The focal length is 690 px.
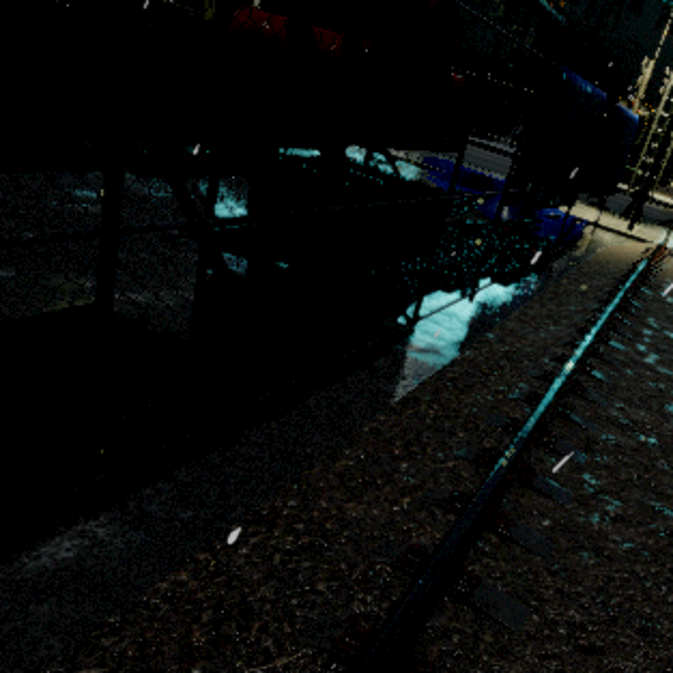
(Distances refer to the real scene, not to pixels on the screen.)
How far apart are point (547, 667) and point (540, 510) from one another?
1469mm

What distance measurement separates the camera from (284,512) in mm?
4127

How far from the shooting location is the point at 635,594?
387cm

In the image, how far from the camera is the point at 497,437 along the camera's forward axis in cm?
543

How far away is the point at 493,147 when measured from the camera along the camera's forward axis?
4230 centimetres

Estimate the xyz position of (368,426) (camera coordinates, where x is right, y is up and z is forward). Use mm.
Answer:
(271, -727, 5424)

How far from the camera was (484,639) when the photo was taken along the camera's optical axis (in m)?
3.29

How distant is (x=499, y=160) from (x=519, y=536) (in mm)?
36060

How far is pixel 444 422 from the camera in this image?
18.4ft

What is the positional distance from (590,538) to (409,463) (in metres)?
1.35

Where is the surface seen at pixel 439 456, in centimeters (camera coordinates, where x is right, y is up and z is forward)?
(78, -90, 499)

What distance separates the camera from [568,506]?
4679 mm

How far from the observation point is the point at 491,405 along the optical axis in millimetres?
6069

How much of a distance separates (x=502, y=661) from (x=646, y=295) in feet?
34.8

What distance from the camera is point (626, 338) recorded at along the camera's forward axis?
9.20 m

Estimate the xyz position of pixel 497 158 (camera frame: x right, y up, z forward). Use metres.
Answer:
(9.13, 9.83, 38.69)
